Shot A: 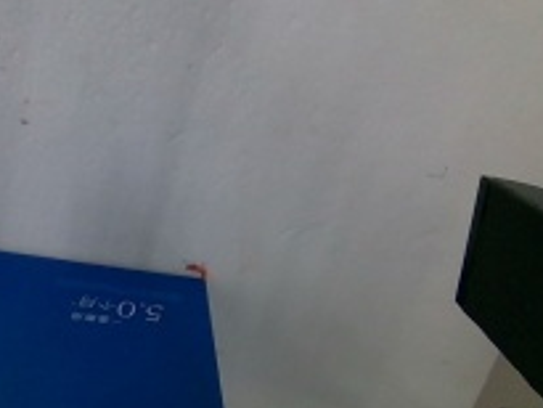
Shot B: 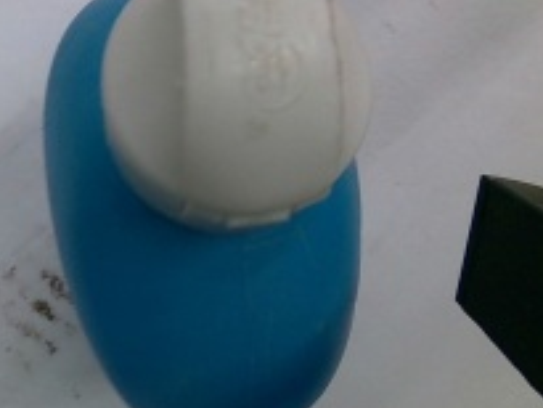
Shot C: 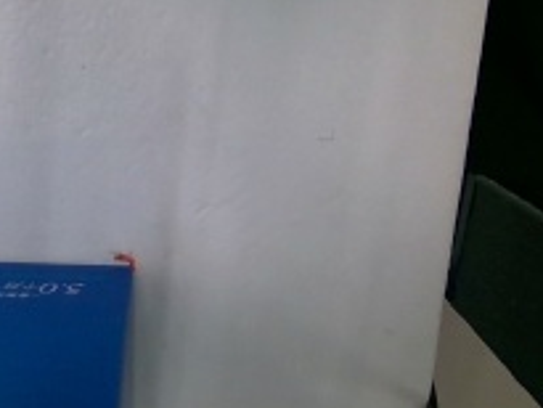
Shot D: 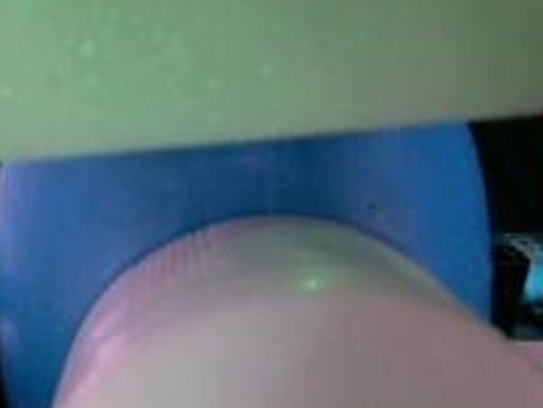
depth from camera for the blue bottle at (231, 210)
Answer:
8.3 cm.
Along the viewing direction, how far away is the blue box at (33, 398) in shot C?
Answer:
15.0 cm.
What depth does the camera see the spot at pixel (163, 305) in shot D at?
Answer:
6.7 cm.
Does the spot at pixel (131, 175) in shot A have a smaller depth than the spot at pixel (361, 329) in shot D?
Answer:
No.
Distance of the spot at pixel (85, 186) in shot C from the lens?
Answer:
23.4 cm.
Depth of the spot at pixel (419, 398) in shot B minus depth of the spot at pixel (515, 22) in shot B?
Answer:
-5.3 cm.
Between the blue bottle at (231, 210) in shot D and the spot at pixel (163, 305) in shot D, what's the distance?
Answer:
2.1 cm.
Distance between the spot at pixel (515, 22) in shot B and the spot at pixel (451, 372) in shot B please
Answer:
17.7 cm.
